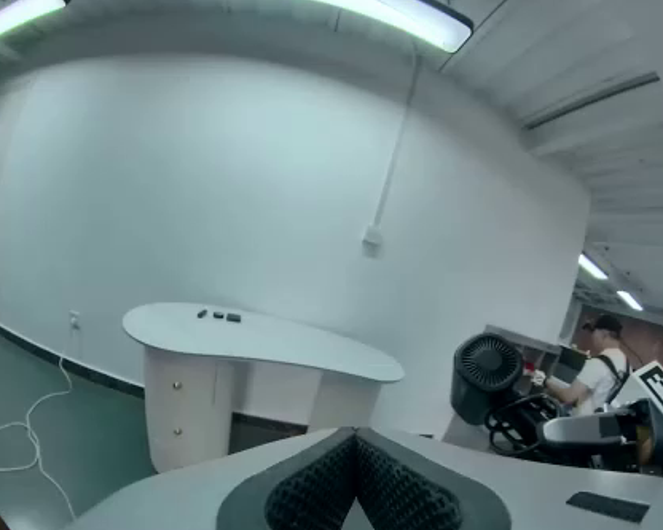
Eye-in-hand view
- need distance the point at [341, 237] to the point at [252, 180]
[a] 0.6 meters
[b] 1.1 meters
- a
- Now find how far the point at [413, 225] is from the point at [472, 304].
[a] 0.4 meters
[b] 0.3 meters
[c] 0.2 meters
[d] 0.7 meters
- d
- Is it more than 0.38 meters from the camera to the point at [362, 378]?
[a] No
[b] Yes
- b
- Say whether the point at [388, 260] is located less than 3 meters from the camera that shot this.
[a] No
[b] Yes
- b
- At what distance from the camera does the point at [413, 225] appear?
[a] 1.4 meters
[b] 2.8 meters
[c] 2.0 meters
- a
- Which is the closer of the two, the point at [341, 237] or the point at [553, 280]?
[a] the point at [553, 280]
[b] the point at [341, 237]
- b
